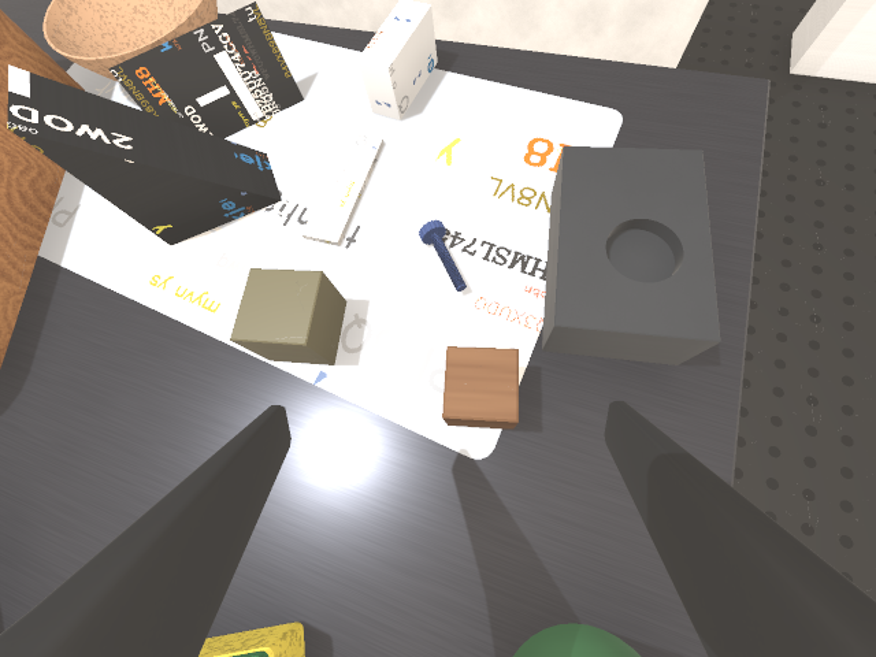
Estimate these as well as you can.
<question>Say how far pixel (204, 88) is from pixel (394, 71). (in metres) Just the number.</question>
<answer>0.12</answer>
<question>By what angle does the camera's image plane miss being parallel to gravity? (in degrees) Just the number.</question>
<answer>69</answer>
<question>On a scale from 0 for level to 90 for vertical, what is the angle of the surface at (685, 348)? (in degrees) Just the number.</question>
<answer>90</answer>
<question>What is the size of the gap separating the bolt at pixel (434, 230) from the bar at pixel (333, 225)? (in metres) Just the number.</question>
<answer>0.04</answer>
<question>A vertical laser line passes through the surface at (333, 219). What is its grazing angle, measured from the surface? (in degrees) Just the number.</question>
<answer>90</answer>
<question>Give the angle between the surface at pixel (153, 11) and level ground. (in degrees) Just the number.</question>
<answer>56</answer>
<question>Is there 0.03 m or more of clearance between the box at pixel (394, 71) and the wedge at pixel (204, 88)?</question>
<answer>yes</answer>
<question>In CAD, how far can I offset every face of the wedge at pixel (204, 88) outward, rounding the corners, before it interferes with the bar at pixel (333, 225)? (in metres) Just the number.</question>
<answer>0.05</answer>
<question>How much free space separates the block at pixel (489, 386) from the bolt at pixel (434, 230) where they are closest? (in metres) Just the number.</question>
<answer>0.04</answer>
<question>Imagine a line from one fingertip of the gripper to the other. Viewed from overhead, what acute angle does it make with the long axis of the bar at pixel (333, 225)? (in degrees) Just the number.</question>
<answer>72</answer>
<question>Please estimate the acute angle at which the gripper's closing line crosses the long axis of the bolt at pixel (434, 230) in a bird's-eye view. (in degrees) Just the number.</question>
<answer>67</answer>
